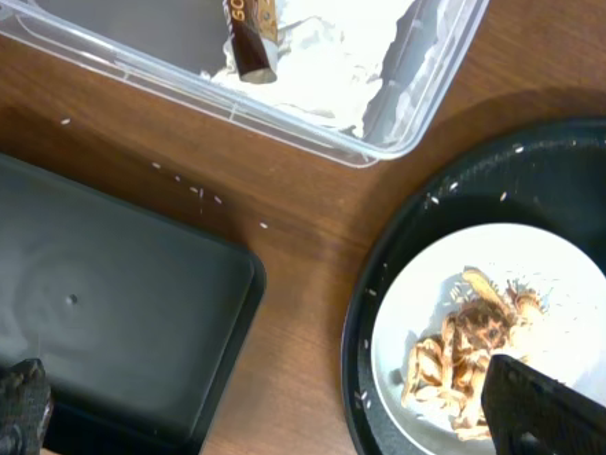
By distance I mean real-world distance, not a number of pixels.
- point-to-point distance the spot at (24, 314)–the spot at (216, 168): 190 millimetres
- the wrapper at (249, 24) depth from viewpoint: 286 millimetres
- black rectangular tray (x, y): (63, 300)
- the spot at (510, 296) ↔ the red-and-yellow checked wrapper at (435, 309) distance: Not in this picture
